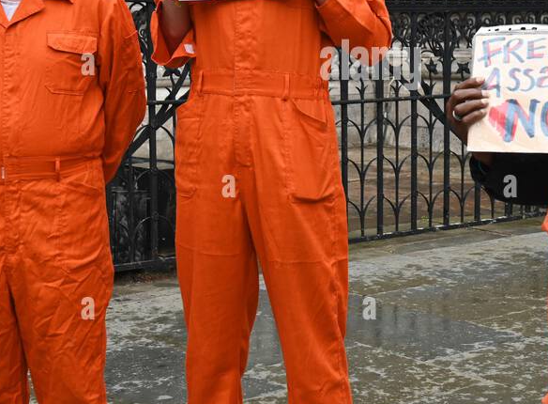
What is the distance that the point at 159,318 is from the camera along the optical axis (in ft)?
23.2

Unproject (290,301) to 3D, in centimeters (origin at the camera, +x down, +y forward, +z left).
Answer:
(29, 353, -5)

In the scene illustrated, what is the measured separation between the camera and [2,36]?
3.56m

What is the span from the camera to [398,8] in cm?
961

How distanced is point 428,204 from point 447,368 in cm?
411

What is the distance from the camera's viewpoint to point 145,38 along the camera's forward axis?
8.31m

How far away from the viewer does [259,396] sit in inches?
216

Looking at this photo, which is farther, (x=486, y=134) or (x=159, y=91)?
(x=159, y=91)

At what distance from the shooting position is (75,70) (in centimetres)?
359

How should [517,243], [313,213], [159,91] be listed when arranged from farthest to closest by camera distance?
1. [159,91]
2. [517,243]
3. [313,213]

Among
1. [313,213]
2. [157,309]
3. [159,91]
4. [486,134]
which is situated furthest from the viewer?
[159,91]

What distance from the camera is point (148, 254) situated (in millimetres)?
8528

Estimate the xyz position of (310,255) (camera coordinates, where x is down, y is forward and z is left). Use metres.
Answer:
(0.15, 3.51, -0.11)

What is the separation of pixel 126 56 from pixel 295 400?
1.18 meters

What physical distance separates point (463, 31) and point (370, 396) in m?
5.57

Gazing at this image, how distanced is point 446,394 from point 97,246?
242cm

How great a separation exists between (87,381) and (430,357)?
286cm

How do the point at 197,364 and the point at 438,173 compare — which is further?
the point at 438,173

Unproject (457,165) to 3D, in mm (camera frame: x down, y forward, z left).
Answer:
(-421, 13935, -2161)

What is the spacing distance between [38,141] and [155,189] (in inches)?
189

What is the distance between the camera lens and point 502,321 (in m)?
6.81

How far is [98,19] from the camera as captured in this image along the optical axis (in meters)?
3.68

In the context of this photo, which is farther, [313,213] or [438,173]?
[438,173]
